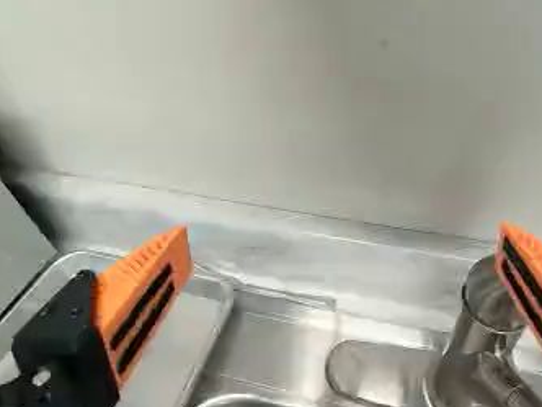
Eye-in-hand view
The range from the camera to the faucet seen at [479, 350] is 0.280 metres.
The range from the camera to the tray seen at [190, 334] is 0.468 metres.
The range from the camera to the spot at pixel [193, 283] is 0.494 metres.
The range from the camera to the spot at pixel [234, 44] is 0.311 metres.
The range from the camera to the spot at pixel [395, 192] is 0.368 metres.
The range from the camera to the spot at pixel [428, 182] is 0.344 metres.
